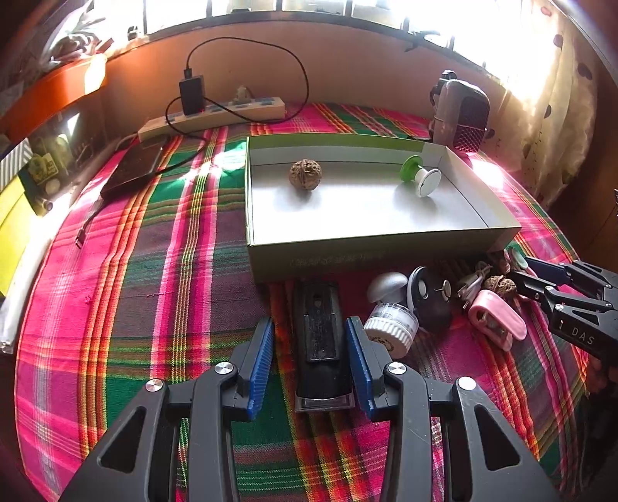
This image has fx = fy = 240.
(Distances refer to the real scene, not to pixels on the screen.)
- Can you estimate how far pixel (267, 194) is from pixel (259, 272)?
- 0.09 metres.
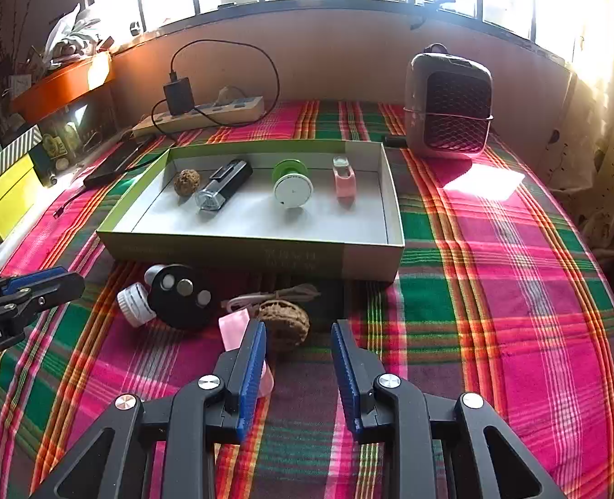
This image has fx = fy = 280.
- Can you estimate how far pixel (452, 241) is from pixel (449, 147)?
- 0.15 metres.
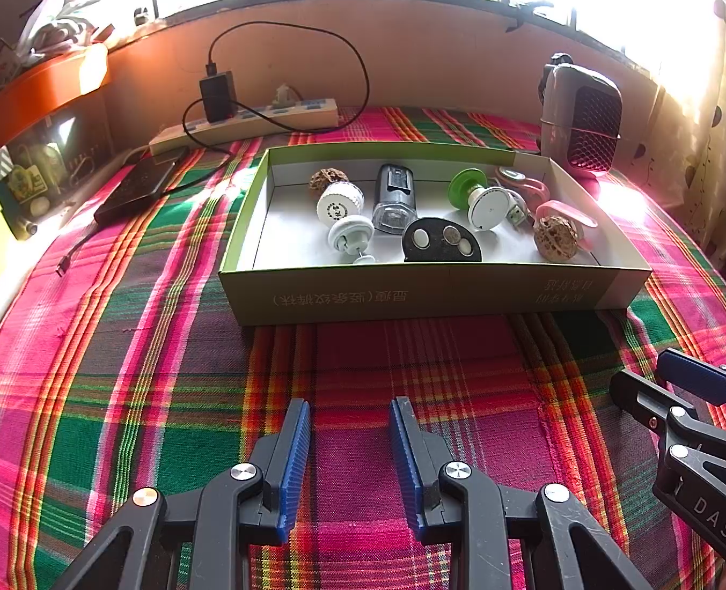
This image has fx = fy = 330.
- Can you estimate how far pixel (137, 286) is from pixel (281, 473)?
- 0.17 metres.
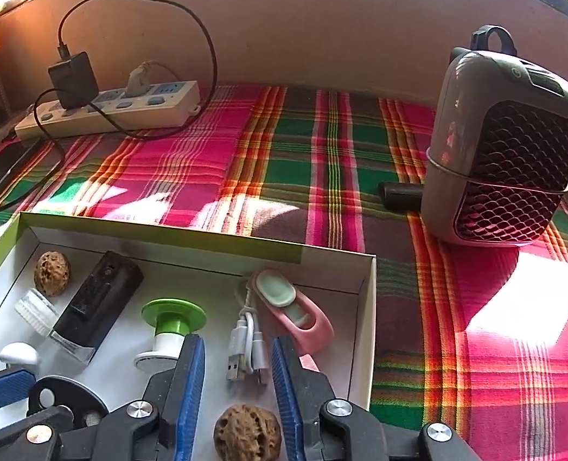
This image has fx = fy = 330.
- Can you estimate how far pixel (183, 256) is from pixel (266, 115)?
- 0.21 metres.
